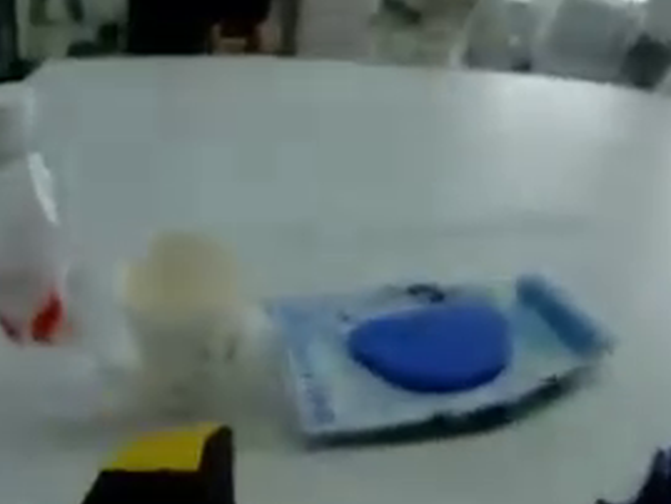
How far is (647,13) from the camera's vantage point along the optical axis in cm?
249.1

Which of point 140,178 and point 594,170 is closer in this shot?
point 140,178

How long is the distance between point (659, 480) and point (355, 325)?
0.21 m

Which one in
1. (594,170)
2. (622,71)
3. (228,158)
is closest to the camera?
(228,158)

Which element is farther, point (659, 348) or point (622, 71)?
point (622, 71)

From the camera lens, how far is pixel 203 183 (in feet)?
1.69

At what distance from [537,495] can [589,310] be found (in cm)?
18.6

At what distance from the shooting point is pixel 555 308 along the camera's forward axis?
0.35m

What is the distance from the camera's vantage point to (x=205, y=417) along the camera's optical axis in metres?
0.29

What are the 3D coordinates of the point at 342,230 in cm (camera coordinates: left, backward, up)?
(-0.6, -46.3, 1.8)

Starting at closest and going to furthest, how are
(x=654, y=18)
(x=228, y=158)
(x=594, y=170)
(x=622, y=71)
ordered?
(x=228, y=158), (x=594, y=170), (x=622, y=71), (x=654, y=18)

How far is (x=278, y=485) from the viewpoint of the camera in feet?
0.84

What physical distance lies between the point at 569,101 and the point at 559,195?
0.48m

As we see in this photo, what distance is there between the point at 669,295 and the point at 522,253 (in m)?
0.14

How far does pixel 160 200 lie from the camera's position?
482 millimetres

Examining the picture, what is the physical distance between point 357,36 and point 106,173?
8.814 ft

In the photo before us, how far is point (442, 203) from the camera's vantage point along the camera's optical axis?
520 mm

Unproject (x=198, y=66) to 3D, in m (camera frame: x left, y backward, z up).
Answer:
(0.259, -0.872, 0.305)

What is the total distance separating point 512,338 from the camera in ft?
1.13

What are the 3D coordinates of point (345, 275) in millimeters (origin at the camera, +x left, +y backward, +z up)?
(-7, -410, -18)

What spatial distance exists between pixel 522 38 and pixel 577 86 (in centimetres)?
163.1

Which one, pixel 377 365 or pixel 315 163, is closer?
pixel 377 365

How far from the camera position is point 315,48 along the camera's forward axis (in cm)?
292.6
